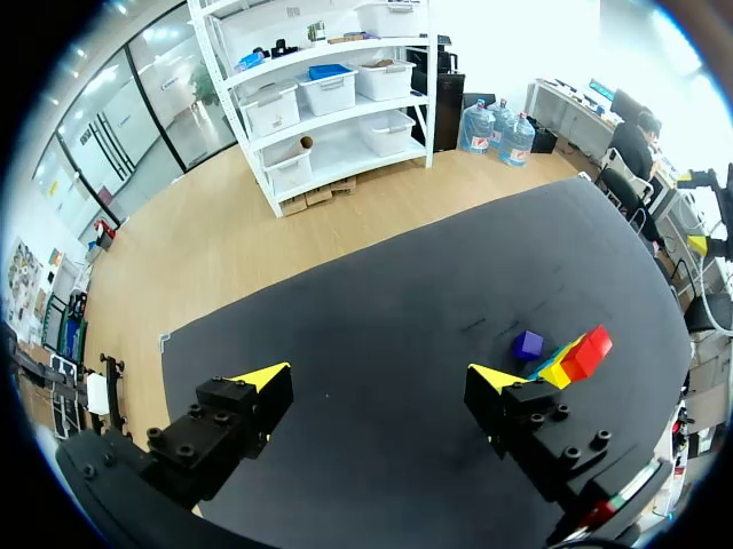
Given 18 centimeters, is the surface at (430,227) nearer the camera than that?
No

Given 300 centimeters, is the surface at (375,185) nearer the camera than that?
Yes

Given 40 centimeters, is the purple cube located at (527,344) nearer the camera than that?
Yes

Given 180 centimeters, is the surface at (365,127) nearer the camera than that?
Yes

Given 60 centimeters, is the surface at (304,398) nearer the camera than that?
Yes

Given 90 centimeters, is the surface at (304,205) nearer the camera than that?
No

